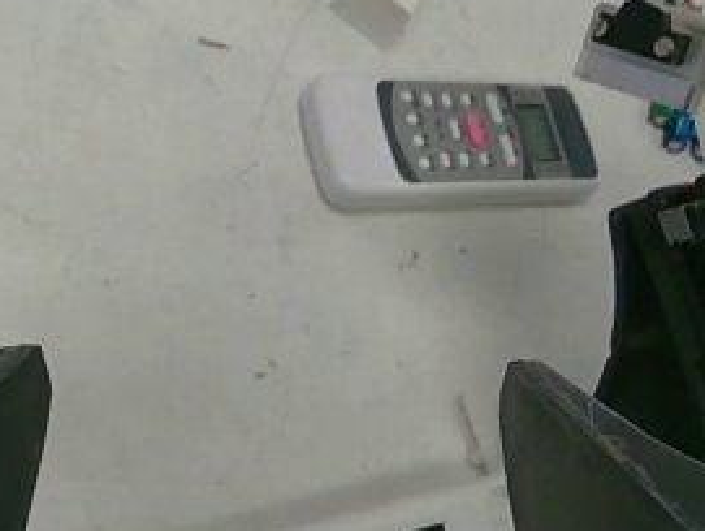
<question>Work out how far the point at (342, 253) is from the camera's viewpoint.
(a) 1019 millimeters
(b) 237 millimeters
(c) 385 millimeters
(d) 627 millimeters</question>
<answer>c</answer>
<question>I need the actual distance from the point at (599, 141) to the point at (342, 253), not the on-screen one.
(a) 155 millimeters
(b) 313 millimeters</question>
<answer>a</answer>
<question>What depth does the camera see the point at (14, 134) at?
(a) 95 millimeters
(b) 342 millimeters
(c) 180 millimeters</question>
<answer>b</answer>
<question>Is the point at (89, 357) less than 500 millimeters from the camera?
(a) No
(b) Yes</question>
<answer>b</answer>
<question>camera to the point at (438, 298) distance pls
(a) 199 millimeters
(b) 399 millimeters</question>
<answer>b</answer>
